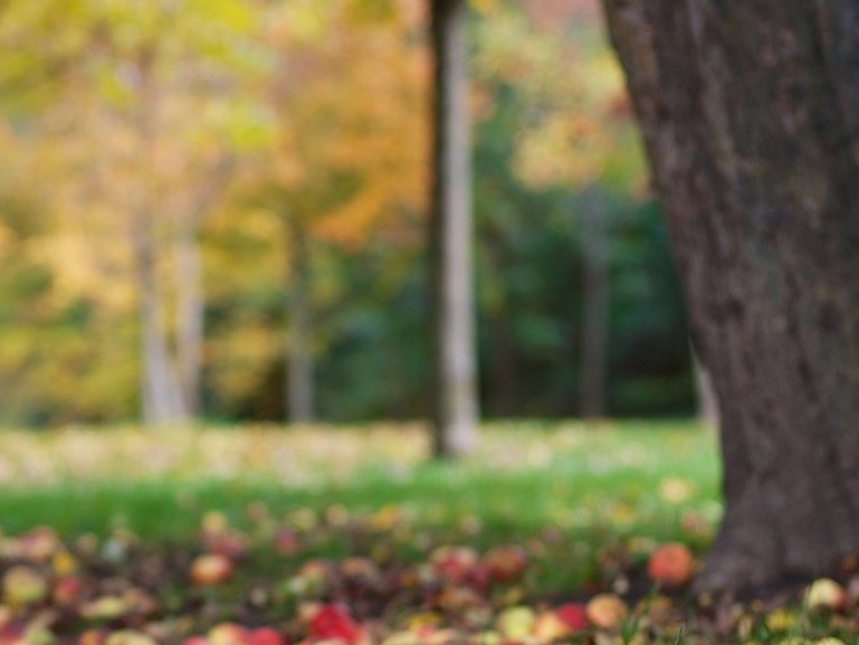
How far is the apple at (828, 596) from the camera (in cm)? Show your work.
Opposite edges: (803, 595), (847, 595)
Actual size ~ 4.9 cm
Size in the image = 847 - 803 = 44 px
Focal length ~ 3520 px
Distance from the camera = focal length * actual size / size in the image = 3520 * 4.9 / 44 = 392.0 cm
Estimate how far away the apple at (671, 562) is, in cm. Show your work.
Opposite edges: (647, 565), (695, 565)
Actual size ~ 5.9 cm
Size in the image = 695 - 647 = 48 px
Distance from the camera = focal length * actual size / size in the image = 3520 * 5.9 / 48 = 432.7 cm
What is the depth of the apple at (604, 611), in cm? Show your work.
Opposite edges: (586, 611), (627, 611)
Actual size ~ 4.8 cm
Size in the image = 627 - 586 = 41 px
Distance from the camera = focal length * actual size / size in the image = 3520 * 4.8 / 41 = 412.1 cm
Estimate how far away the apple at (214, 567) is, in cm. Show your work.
Opposite edges: (190, 569), (232, 569)
Actual size ~ 6.0 cm
Size in the image = 232 - 190 = 42 px
Distance from the camera = focal length * actual size / size in the image = 3520 * 6.0 / 42 = 502.9 cm
